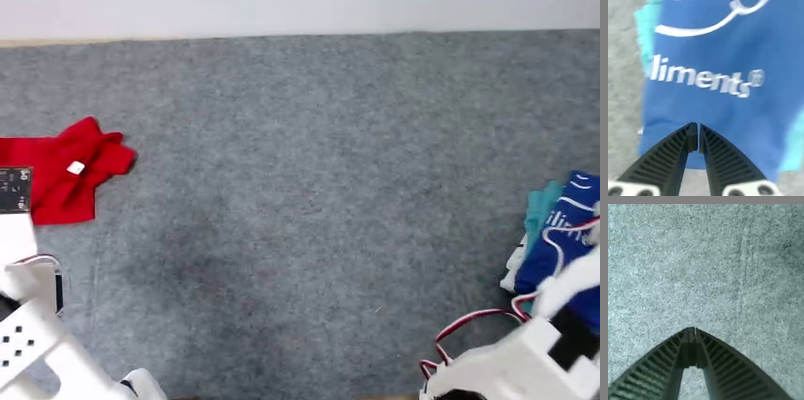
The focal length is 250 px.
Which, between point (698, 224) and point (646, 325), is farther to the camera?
point (646, 325)

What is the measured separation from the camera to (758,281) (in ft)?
0.768

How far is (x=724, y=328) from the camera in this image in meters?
0.246

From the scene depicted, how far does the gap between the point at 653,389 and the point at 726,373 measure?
0.088ft

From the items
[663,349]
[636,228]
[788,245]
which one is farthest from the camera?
[636,228]

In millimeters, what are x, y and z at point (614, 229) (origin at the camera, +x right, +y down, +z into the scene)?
(-96, -76, 264)

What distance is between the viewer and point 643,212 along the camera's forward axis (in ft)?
0.835

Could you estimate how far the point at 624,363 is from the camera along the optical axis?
27.8 centimetres

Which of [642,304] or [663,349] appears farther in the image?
[642,304]

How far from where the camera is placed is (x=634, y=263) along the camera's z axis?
0.263 m

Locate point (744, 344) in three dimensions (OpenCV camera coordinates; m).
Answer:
(0.037, 0.041, 0.243)

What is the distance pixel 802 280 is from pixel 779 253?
3.1 centimetres

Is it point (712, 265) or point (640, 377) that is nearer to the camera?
point (640, 377)

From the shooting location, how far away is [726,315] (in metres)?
0.245

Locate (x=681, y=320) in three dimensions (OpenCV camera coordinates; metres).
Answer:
(-0.025, 0.019, 0.257)

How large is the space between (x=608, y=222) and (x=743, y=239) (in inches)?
5.72

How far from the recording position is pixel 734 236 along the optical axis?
0.771 feet

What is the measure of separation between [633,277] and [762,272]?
0.134 m

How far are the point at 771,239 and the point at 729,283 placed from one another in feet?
0.183

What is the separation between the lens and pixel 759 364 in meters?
0.241

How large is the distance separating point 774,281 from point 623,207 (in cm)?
17.1

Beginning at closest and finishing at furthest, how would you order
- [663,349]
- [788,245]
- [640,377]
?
[640,377]
[663,349]
[788,245]

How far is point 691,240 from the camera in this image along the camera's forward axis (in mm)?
246
